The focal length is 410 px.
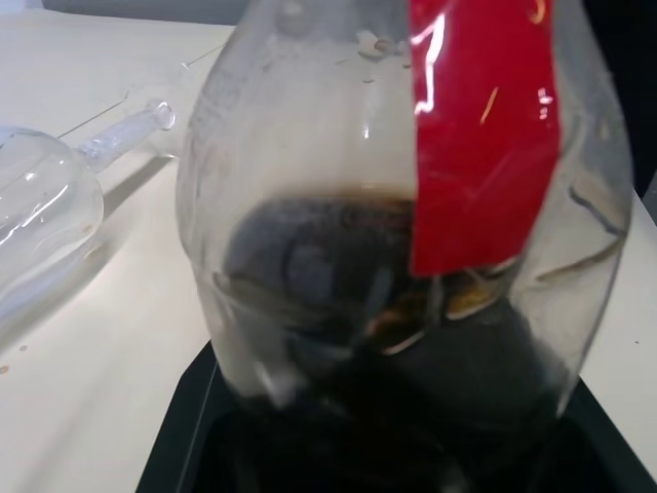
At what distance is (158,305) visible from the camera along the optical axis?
0.180m

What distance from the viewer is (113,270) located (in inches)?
7.73

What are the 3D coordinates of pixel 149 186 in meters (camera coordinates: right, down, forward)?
(-0.111, -0.040, 0.253)

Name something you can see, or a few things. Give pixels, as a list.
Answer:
- dark drink (390, 412)
- red label (482, 135)

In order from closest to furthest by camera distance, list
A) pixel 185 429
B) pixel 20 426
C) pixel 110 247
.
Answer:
pixel 185 429 → pixel 20 426 → pixel 110 247

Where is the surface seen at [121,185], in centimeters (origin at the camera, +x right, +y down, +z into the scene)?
(-13.0, -4.1, 25.5)

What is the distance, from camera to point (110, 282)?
190 mm

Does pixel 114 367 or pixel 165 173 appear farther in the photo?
pixel 165 173

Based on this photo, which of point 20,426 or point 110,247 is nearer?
point 20,426

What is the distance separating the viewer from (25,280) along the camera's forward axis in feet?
0.595

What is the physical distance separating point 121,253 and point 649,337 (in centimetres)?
24.5

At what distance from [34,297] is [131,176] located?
107mm

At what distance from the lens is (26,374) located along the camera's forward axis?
0.153 metres

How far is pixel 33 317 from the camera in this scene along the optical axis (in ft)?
0.569

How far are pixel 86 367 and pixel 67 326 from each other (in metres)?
0.026

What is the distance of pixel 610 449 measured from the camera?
0.062 meters

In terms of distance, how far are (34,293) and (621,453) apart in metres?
0.217

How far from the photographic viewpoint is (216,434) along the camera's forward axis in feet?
0.198
